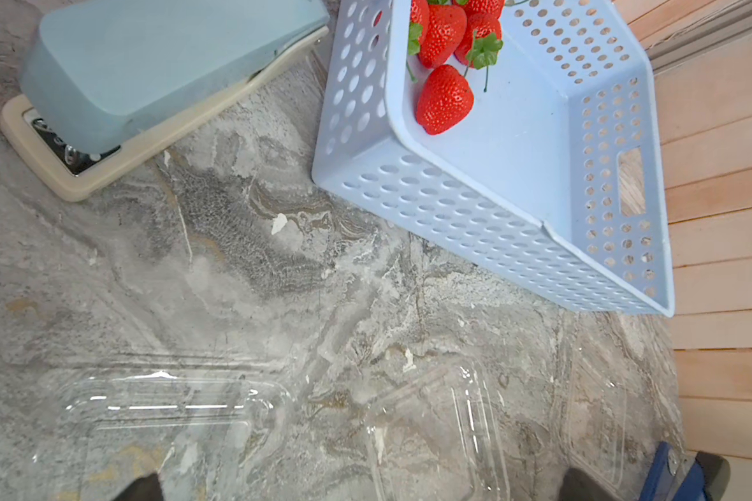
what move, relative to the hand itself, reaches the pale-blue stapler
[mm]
69 left, 76 up, 85 forward
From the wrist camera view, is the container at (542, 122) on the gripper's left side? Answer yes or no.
No
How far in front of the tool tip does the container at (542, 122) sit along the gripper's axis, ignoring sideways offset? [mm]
379
